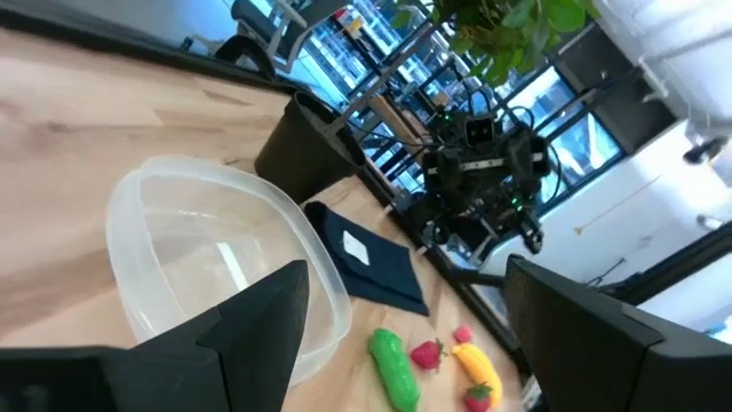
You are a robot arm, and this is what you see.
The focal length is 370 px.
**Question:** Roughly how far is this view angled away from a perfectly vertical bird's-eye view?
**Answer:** 71 deg.

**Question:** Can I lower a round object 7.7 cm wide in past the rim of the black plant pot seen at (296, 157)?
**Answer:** Yes.

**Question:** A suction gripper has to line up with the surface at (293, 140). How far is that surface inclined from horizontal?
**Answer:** 77 deg.

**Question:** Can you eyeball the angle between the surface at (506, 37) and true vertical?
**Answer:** 57 deg.

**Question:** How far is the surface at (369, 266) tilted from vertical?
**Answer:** 89 deg.

